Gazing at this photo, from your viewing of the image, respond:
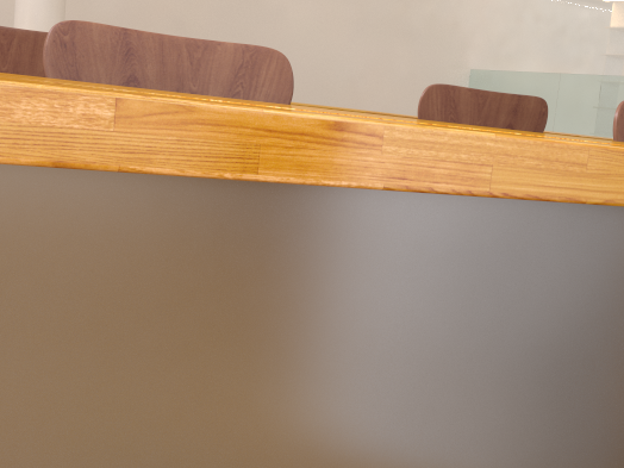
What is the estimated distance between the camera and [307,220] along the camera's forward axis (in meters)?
0.75

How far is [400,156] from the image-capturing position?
77 centimetres

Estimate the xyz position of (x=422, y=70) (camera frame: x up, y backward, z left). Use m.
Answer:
(2.07, -13.41, -1.40)

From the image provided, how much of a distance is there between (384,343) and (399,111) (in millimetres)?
12706

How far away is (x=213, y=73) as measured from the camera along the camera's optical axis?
1664mm

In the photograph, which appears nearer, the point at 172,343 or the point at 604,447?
the point at 172,343

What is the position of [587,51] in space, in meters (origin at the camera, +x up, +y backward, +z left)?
(2.54, -14.54, -3.83)

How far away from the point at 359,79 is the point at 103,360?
493 inches

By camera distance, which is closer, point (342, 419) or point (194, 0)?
point (342, 419)

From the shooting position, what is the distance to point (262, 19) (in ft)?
40.6

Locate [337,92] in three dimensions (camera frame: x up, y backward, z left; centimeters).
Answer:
(172, -1294, -32)

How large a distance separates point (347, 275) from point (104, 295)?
0.59ft

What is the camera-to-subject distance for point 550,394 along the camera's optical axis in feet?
2.90

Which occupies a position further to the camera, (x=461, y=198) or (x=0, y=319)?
(x=461, y=198)

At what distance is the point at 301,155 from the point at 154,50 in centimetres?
94

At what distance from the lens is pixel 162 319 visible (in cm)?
72

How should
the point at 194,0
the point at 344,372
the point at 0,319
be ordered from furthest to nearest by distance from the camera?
1. the point at 194,0
2. the point at 344,372
3. the point at 0,319

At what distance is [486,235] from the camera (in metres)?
0.83

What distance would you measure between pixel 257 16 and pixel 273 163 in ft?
39.0

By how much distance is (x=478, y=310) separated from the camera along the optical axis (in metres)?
0.84

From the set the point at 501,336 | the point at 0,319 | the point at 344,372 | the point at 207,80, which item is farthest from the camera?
the point at 207,80

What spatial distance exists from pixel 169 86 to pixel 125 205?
3.18 feet

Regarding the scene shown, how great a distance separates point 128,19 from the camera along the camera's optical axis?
460 inches
